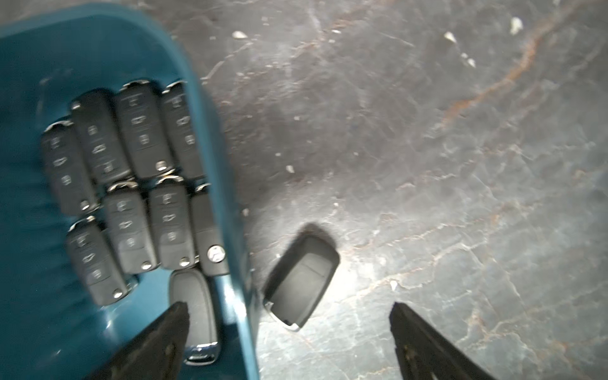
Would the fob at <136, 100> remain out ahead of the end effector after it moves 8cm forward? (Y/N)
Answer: Y
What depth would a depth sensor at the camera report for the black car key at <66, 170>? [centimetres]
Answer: 16.2cm
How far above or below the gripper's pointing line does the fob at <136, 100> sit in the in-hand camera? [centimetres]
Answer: 7.3cm up
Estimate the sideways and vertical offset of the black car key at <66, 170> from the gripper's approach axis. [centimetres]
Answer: 17.3cm to the left and 2.8cm up
